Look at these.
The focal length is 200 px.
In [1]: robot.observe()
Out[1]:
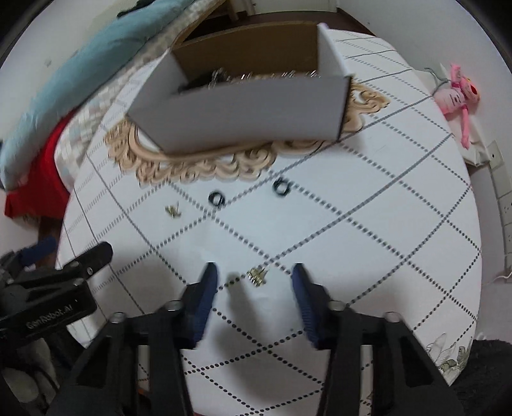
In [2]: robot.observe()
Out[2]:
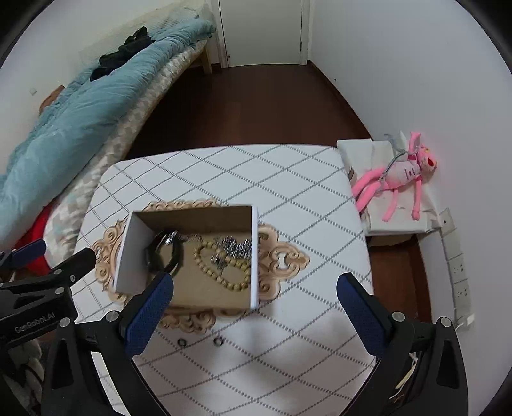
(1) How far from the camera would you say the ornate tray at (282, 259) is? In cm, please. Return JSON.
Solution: {"answer_cm": 27.4}
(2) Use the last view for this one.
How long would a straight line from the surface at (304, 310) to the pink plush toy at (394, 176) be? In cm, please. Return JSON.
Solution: {"answer_cm": 62.6}
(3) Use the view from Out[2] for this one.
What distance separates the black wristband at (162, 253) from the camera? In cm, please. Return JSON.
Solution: {"answer_cm": 28.5}
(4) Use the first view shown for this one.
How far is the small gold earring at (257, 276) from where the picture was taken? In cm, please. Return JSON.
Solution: {"answer_cm": 14.0}
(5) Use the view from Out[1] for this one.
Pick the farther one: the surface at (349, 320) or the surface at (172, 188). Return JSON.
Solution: {"answer": "surface at (172, 188)"}
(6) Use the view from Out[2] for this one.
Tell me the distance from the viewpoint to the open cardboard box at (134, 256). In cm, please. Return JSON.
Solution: {"answer_cm": 24.1}
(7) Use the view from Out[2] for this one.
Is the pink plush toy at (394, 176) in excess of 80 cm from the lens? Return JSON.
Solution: {"answer": false}
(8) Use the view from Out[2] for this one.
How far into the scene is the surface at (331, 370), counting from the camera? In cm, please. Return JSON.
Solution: {"answer_cm": 19.2}
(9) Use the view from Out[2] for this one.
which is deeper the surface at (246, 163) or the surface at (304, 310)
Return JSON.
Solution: {"answer": "surface at (246, 163)"}
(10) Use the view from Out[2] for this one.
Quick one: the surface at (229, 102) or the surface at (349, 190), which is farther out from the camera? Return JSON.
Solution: {"answer": "surface at (229, 102)"}
